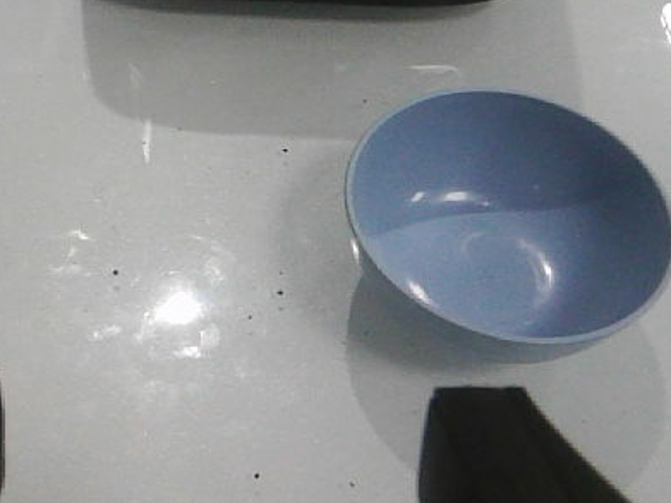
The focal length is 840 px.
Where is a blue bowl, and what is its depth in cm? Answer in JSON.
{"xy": [505, 217], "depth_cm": 40.7}
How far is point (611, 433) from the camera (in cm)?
34.8
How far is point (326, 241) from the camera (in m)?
0.404
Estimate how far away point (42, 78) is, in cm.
46.7
